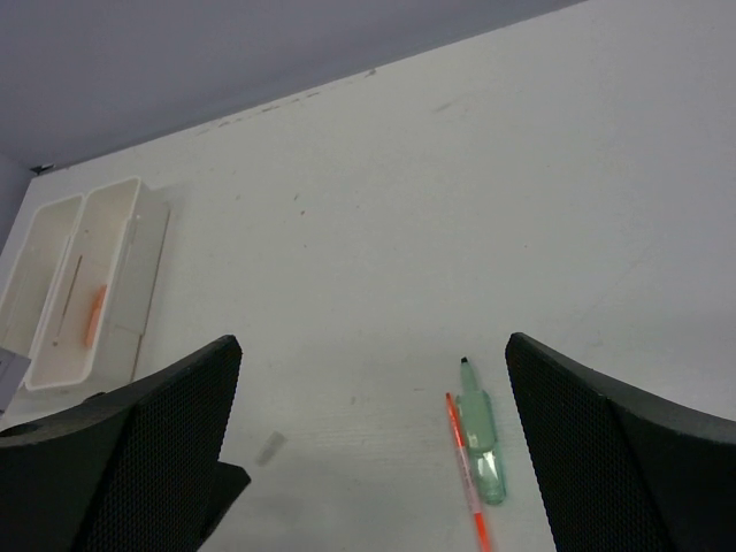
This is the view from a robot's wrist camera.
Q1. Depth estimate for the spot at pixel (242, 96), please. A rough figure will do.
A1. 67 cm.

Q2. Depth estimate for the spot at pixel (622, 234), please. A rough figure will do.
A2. 39 cm.

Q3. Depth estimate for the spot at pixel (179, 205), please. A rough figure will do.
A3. 62 cm.

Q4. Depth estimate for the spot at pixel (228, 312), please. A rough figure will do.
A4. 51 cm.

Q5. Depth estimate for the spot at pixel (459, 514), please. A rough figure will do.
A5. 34 cm.

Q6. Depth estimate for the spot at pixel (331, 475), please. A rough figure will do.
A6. 39 cm.

